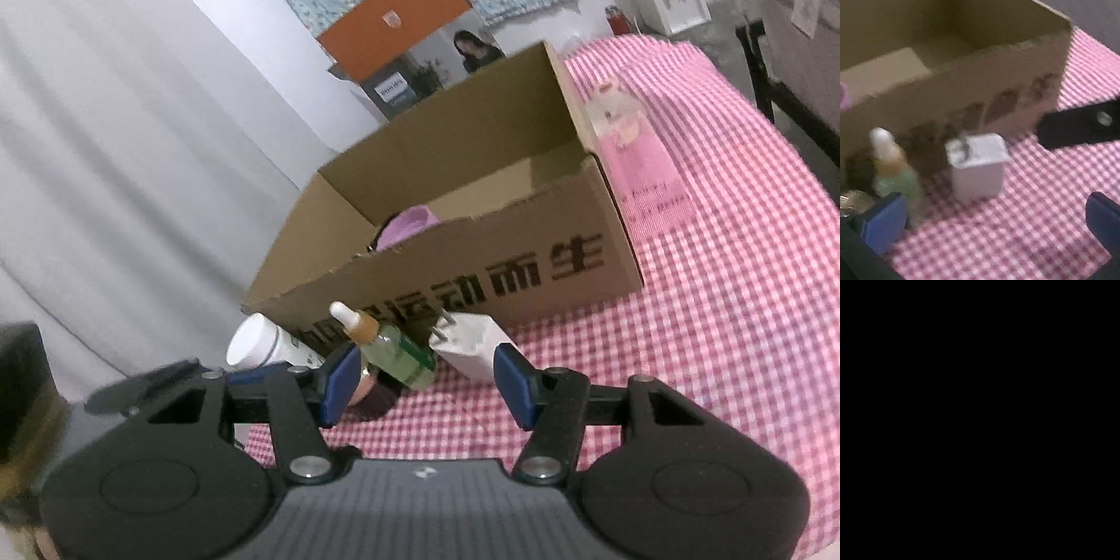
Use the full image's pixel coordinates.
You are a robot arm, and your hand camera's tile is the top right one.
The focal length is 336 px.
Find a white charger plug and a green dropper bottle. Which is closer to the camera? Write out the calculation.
White charger plug: pixel (978, 172), depth ~ 25.1 cm
Green dropper bottle: pixel (893, 167), depth ~ 20.7 cm
Depths: 20.7 < 25.1
Closer to the camera: green dropper bottle
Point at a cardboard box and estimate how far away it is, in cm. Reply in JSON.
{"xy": [949, 119], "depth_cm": 25.3}
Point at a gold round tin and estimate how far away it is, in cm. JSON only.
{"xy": [841, 202], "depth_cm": 21.6}
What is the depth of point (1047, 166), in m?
0.304
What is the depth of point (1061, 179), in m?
0.293
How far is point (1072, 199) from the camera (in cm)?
27.8
